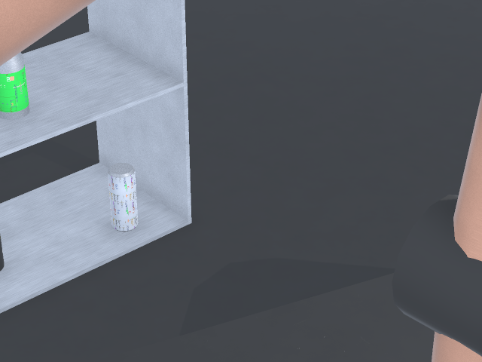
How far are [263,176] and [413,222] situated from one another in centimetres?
35.4

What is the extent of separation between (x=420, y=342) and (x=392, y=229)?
1263 millimetres

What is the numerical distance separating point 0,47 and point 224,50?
2.685 metres

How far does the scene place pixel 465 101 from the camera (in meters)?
2.835

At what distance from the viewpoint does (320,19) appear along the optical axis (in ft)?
10.677

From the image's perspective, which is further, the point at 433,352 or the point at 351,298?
the point at 351,298

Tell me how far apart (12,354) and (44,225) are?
39.0 centimetres

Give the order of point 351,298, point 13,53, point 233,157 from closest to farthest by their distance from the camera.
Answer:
point 13,53 → point 351,298 → point 233,157

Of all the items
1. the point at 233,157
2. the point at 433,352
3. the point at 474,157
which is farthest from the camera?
the point at 233,157

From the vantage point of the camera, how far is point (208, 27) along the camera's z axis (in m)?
3.210

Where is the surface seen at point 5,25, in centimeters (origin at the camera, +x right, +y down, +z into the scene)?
(-8.3, -5.5, 41.3)

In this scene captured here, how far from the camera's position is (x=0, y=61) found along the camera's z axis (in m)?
0.430

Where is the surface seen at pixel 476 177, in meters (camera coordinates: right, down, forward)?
(0.161, -0.002, 0.804)

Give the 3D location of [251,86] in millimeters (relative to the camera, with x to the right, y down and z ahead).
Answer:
(27, -235, 2907)

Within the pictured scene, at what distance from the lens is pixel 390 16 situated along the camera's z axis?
3.266 meters

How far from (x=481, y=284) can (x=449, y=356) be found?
0.262 ft

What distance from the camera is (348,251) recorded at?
7.546ft

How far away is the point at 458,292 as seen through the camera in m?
0.818

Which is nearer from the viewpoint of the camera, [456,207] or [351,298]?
[456,207]

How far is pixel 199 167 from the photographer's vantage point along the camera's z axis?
2.577 m

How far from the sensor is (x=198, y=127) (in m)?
2.731

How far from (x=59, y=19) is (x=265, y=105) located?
7.820 feet
